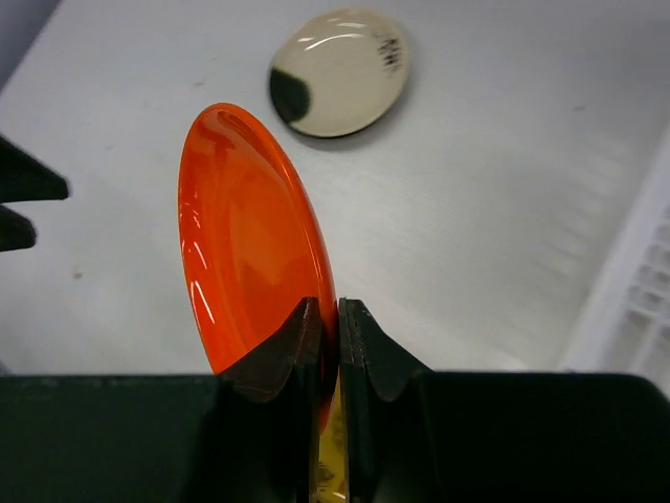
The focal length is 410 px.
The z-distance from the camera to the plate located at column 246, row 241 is 20.1 cm.
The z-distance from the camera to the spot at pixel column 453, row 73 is 42.6 cm.
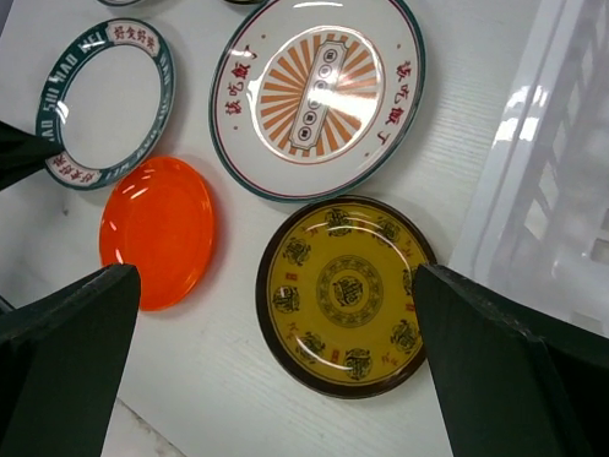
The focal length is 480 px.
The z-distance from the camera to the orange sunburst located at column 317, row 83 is 41.1 cm.
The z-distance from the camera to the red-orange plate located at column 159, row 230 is 46.6 cm.
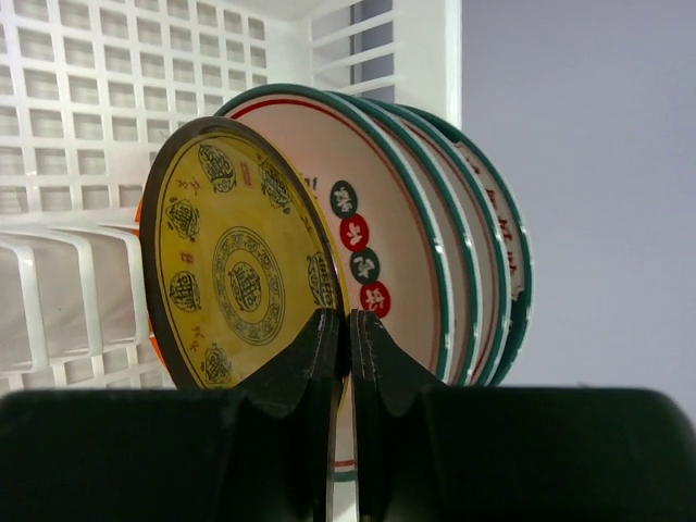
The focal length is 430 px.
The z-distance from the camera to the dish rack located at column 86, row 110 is 23.8 cm.
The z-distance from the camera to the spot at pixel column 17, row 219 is 22.0 cm.
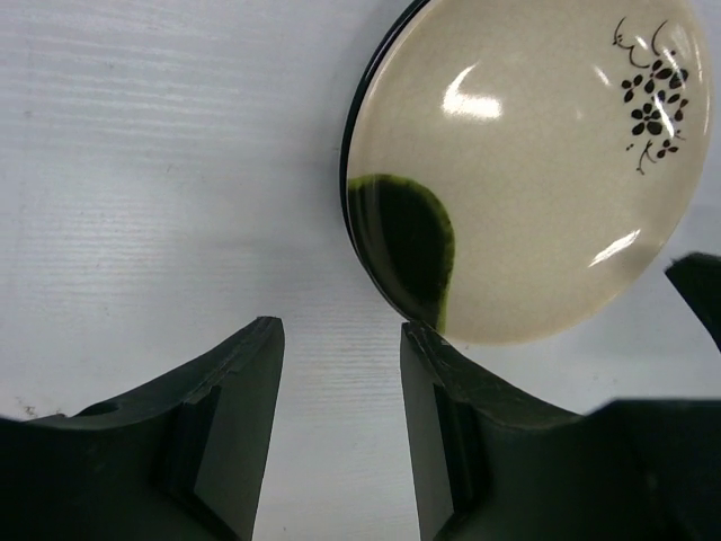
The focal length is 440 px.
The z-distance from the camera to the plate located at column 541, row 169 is 19.1 cm.
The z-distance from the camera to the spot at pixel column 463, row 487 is 6.6 cm.
